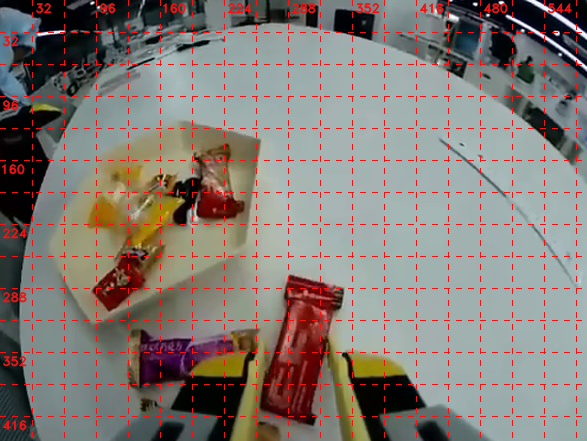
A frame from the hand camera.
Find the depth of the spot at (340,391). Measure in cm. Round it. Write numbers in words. seven centimetres
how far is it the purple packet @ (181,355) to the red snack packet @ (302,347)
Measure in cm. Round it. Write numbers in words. seven centimetres
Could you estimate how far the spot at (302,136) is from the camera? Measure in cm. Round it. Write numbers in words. twenty-eight centimetres
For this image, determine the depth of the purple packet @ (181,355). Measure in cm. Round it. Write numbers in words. eleven centimetres
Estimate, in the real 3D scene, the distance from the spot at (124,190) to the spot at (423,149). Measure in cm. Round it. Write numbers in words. thirty-four centimetres
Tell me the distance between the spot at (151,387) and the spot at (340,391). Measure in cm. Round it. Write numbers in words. twelve centimetres
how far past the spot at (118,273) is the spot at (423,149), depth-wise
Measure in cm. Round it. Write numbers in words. thirteen centimetres
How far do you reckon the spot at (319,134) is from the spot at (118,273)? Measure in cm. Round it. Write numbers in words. twenty-five centimetres
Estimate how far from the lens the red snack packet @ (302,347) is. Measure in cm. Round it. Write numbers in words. twelve centimetres
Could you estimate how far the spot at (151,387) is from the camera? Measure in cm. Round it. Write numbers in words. eleven centimetres
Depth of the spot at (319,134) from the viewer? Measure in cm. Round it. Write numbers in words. twenty-eight centimetres
